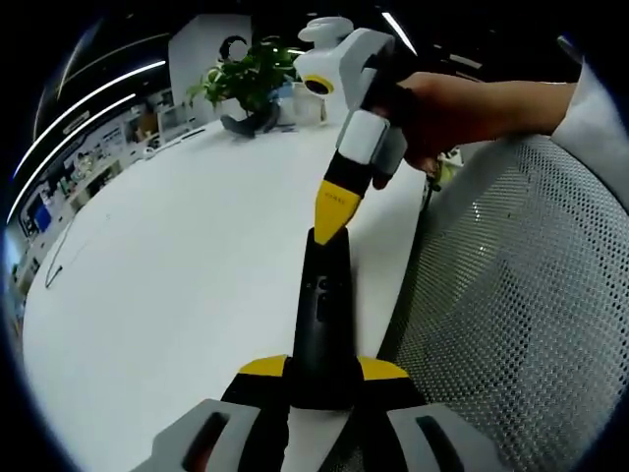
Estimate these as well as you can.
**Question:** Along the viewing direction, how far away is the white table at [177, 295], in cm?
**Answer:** 15.3cm

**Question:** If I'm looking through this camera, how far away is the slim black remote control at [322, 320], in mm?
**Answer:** 113mm

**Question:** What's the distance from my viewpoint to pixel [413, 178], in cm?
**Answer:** 29.2cm

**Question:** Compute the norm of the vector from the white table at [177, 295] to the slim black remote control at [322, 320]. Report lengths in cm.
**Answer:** 14.0cm

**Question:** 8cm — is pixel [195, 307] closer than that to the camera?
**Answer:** no

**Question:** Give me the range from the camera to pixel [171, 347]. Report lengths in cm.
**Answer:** 11.9cm

